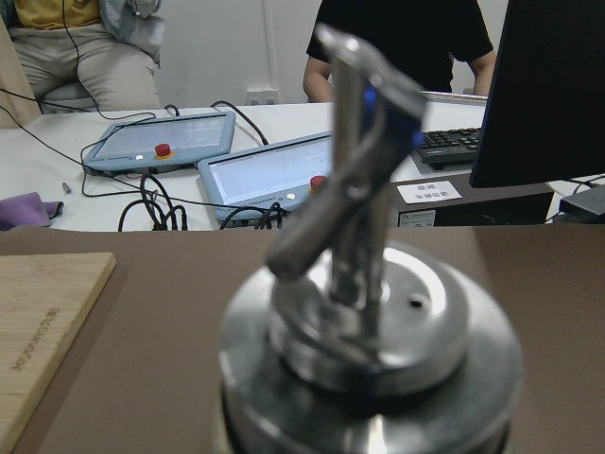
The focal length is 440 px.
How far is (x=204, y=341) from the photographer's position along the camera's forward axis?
1.281 feet

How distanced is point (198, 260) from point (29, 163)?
0.700 metres

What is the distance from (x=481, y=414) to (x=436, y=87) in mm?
1429

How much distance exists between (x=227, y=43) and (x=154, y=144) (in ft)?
4.919

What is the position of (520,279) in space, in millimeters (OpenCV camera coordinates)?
(212, 53, 428)

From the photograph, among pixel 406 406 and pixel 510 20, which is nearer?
pixel 406 406

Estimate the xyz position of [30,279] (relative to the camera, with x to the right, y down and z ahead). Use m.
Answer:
(-0.280, 0.055, 0.448)

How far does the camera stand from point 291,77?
229.6 centimetres

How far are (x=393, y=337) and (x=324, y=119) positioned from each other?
3.090 ft

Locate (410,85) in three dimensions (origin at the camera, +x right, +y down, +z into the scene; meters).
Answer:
(0.029, -0.037, 0.117)

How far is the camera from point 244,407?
137 mm

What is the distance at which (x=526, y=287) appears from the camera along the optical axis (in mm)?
419

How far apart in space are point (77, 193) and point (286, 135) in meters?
0.440

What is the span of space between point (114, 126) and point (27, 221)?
1.211ft

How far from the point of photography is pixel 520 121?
46.9cm

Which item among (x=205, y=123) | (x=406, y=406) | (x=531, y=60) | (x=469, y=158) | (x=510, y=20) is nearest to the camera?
(x=406, y=406)

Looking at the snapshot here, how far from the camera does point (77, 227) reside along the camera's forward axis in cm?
73.6

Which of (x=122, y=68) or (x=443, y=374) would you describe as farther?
(x=122, y=68)

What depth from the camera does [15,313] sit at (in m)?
0.409

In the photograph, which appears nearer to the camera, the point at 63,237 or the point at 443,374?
the point at 443,374

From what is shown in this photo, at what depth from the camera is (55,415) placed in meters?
0.339

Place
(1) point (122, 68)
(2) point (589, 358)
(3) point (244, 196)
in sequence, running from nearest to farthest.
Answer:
(2) point (589, 358) < (3) point (244, 196) < (1) point (122, 68)

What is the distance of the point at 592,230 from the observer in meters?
0.479
